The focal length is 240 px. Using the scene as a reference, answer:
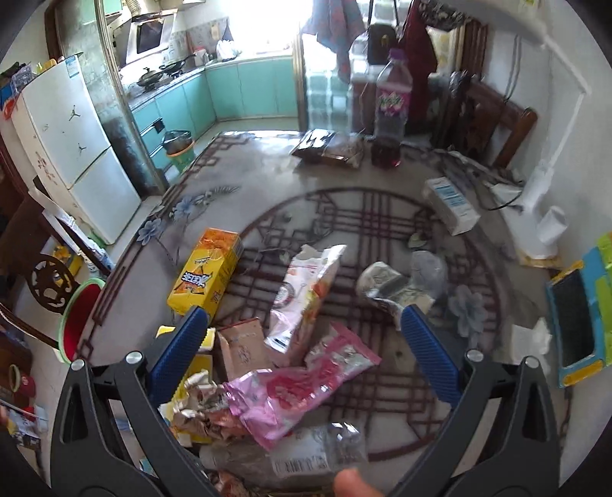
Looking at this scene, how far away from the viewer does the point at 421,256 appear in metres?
0.291

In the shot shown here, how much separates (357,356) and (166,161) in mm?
2294

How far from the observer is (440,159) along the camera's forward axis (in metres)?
0.492

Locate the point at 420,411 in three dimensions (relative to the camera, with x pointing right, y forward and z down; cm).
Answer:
(13.5, 19.4, 19.9)

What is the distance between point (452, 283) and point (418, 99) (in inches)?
32.85

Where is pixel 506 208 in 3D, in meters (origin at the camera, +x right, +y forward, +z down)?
(0.434, 0.365, -0.068)

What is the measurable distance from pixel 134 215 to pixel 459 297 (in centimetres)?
212.0

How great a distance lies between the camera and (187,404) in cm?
16.9

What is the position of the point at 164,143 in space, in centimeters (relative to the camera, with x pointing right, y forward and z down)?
(-115.8, 157.5, -79.3)

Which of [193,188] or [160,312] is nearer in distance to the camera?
[160,312]

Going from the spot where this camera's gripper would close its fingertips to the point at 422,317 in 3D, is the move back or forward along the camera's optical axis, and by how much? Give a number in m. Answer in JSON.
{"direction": "back", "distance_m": 0.036}

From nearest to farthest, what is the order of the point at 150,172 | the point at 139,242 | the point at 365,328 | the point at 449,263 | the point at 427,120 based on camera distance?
the point at 365,328, the point at 449,263, the point at 139,242, the point at 427,120, the point at 150,172

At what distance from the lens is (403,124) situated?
38.2cm

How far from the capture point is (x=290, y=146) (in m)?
0.543

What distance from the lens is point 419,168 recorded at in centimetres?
46.7

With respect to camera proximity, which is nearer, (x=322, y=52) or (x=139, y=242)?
(x=139, y=242)

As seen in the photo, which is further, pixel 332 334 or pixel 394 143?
pixel 394 143

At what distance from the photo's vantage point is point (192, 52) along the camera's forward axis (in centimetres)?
213.3

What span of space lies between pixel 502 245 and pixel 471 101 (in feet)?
2.086

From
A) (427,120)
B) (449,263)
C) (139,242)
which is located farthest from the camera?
(427,120)

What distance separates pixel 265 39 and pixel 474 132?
259.8 centimetres

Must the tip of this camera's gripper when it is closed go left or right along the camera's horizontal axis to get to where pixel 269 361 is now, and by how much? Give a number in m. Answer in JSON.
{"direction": "left", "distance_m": 0.040}

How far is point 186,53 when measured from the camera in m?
2.125

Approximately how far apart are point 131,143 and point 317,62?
1499mm

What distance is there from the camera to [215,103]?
7.821 ft

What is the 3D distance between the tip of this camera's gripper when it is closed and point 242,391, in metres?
0.123

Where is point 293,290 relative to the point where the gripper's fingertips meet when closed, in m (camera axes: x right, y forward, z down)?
(-0.013, 0.139, 0.022)
